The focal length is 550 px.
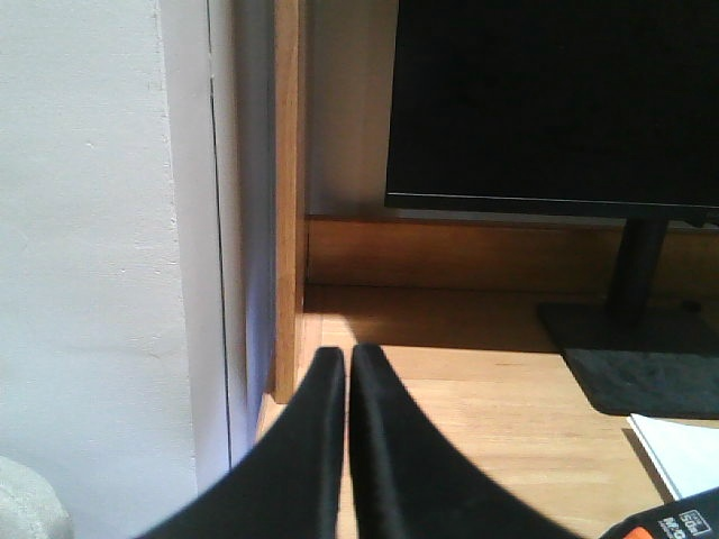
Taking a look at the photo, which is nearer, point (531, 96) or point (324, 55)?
point (531, 96)

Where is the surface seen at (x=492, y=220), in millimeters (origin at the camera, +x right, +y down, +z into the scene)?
(167, -30, 627)

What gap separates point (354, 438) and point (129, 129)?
0.925ft

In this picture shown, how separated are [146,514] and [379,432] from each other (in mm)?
455

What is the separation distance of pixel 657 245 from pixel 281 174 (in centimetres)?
38.6

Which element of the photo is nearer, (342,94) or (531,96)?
(531,96)

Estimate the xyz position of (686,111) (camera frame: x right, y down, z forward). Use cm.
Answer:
(25.3, -10.1, 41.4)

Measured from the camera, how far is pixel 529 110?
1.364ft

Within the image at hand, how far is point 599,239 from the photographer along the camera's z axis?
2.051ft

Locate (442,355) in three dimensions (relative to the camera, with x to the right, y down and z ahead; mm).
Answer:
(91, 102, 524)

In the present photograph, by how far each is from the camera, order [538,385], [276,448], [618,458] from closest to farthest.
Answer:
[276,448]
[618,458]
[538,385]

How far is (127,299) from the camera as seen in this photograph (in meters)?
0.373

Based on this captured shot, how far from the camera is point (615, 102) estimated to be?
413mm

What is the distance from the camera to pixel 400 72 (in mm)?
409

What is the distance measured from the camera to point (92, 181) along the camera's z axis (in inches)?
13.57

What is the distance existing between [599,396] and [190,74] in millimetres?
401

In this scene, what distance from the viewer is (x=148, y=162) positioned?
0.336 m

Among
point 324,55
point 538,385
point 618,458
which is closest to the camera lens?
point 618,458

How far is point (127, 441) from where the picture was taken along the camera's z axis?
0.425 m

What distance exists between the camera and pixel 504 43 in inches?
15.76

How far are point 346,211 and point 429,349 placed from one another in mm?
200

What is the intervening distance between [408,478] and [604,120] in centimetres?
41.3

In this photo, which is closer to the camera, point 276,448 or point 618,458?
point 276,448
